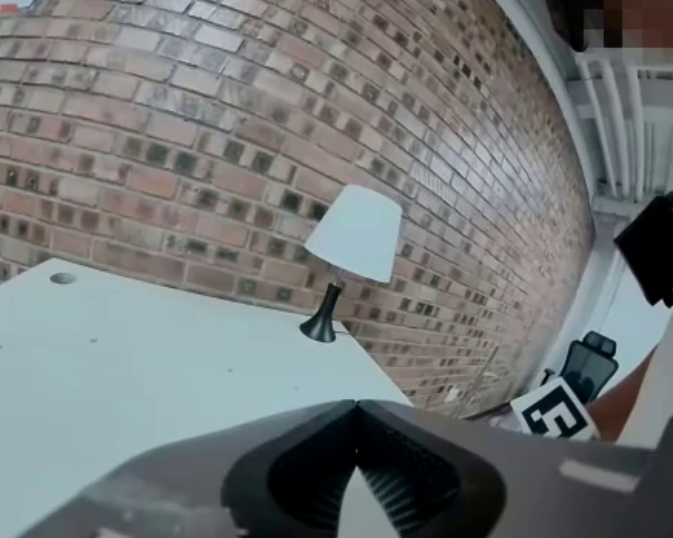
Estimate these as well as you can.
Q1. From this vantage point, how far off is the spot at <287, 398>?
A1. 32.3 cm

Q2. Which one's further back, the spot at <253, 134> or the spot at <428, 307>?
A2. the spot at <428, 307>

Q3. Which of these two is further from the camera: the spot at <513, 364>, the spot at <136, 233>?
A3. the spot at <513, 364>

